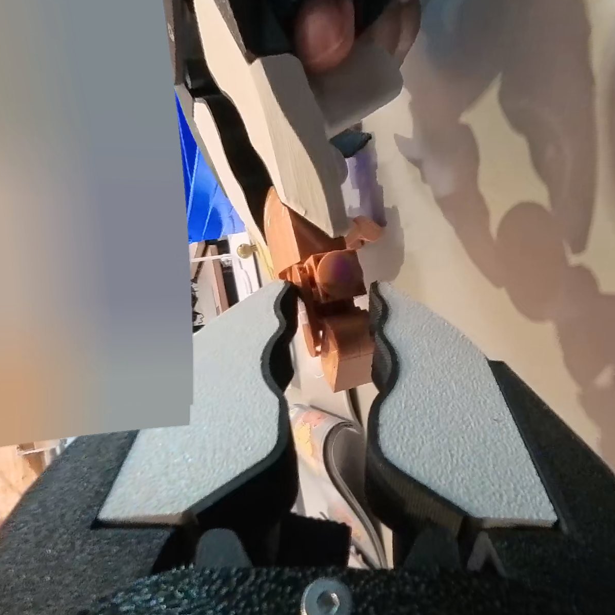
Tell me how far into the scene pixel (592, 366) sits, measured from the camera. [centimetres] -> ~15.6 centimetres.
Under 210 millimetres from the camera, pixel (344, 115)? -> Yes.
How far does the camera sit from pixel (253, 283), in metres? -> ~0.656 metres.
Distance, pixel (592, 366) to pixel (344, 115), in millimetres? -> ~134 millimetres.
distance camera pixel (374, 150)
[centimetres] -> ~28.3 centimetres.
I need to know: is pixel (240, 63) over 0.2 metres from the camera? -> No.
